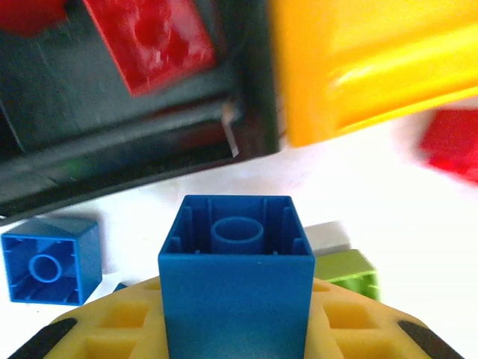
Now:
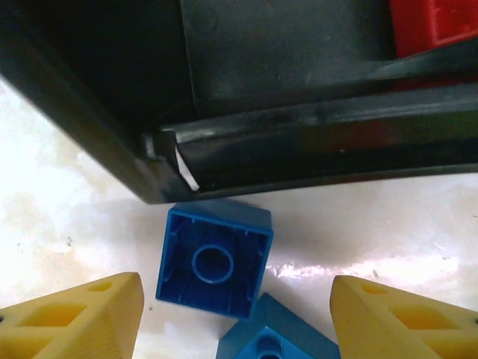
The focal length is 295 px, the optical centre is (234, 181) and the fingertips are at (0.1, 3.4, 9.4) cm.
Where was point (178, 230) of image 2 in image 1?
[15, 248]
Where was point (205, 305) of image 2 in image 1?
[50, 299]
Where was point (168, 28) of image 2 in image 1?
out of view
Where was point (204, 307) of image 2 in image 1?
[49, 301]
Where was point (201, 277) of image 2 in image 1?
[40, 279]
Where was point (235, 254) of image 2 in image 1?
[60, 257]
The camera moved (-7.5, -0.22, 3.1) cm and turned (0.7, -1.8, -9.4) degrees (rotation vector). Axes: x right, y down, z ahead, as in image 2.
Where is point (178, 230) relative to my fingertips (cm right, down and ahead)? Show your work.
Same point in image 1: (15, 248)
Lens distortion: small
Without the rotation = (15, 248) rotated by (-0.7, 1.8, 9.4) degrees = (21, 215)
Parallax in x = 21 − 178 = -157 px
Pixels from centre = 21 − 234 = -213 px
Depth = (focal length × move right − pixels from centre × move ahead) / parallax = (295 × (-7.5) − (-213) × 3.1) / (-157) = (-2212.5 − (-660.3)) / (-157) = -1552.2 / (-157) = 9.9 cm
Right of the camera = (x − centre x) × depth / focal length = (178 − 234) × 9.9 / 295 = -1.9 cm
Down from the camera = (y − centre y) × depth / focal length = (230 − 181) × 9.9 / 295 = 1.6 cm
From the fingertips = (right, down, depth) − fingertips = (-1.9, 1.6, 9.9) − (0.1, 3.4, 9.4) = (-2.0, -1.8, 0.5) cm
Would closing now pinch that exact spot? maybe
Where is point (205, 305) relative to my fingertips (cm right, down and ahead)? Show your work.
Same point in image 1: (50, 299)
Lens distortion: small
Without the rotation = (50, 299) rotated by (-0.7, 1.8, 9.4) degrees = (45, 270)
Parallax in x = 45 − 205 = -160 px
Pixels from centre = 45 − 234 = -189 px
Depth = (focal length × move right − pixels from centre × move ahead) / parallax = (295 × (-7.5) − (-189) × 3.1) / (-160) = (-2212.5 − (-585.9)) / (-160) = -1626.6 / (-160) = 10.2 cm
Right of the camera = (x − centre x) × depth / focal length = (205 − 234) × 10.2 / 295 = -1.0 cm
Down from the camera = (y − centre y) × depth / focal length = (305 − 181) × 10.2 / 295 = 4.3 cm
From the fingertips = (right, down, depth) − fingertips = (-1.0, 4.3, 10.2) − (0.1, 3.4, 9.4) = (-1.1, 0.9, 0.8) cm
Would closing now pinch that exact spot? maybe
